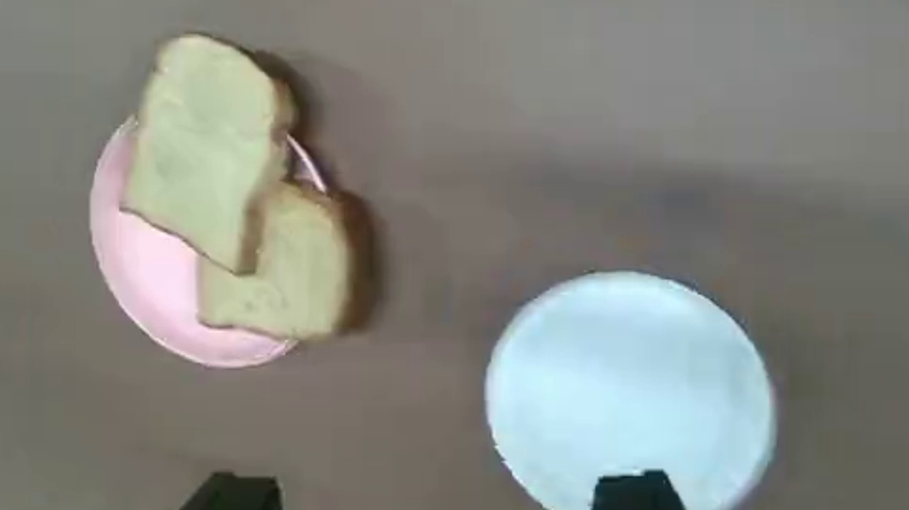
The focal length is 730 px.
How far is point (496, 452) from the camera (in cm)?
53.1
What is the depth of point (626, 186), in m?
0.47
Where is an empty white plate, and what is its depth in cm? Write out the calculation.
Pixel: (632, 388)
Endpoints: (486, 400), (775, 400)
Size in the image = 775 − 486 = 289 px
True size ≈ 18.8 cm
Distance = focal length × true size / size in the image = 730 × 18.8 / 289 = 47.5 cm
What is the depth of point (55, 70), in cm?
56.0
